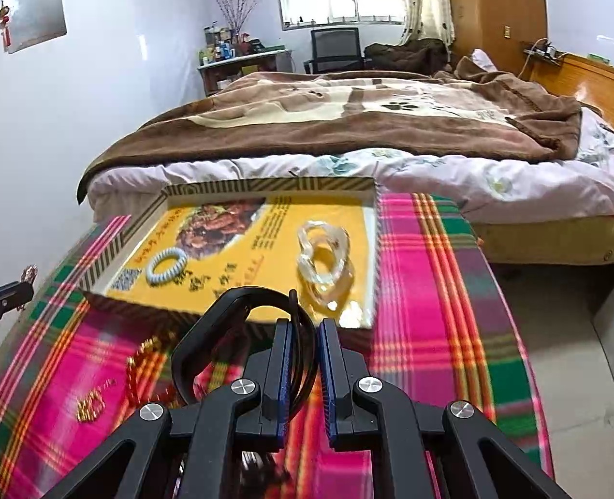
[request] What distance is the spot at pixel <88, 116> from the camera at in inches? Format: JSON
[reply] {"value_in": 46.7}
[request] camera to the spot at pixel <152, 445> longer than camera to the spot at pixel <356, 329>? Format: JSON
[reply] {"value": false}
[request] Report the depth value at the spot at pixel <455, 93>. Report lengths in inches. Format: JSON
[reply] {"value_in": 46.4}
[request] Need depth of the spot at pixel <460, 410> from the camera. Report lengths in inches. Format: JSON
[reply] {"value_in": 2.4}
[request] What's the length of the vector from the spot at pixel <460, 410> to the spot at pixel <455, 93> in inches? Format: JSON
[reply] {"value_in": 60.6}
